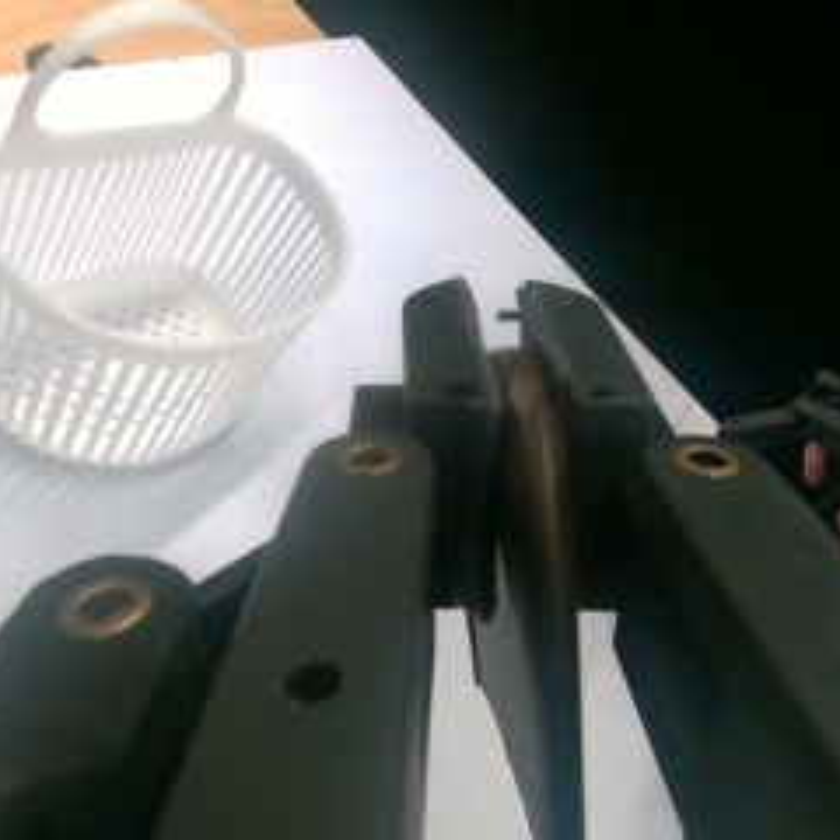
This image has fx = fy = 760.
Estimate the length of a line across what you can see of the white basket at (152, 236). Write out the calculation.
Real span ≈ 14.5 cm
Edge pixels: (1, 421), (233, 114)
Span in the image = sqrt((233 - 1)^2 + (421 - 114)^2) = 385 px
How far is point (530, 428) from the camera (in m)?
0.090
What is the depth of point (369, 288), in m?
0.445
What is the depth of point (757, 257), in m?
1.087
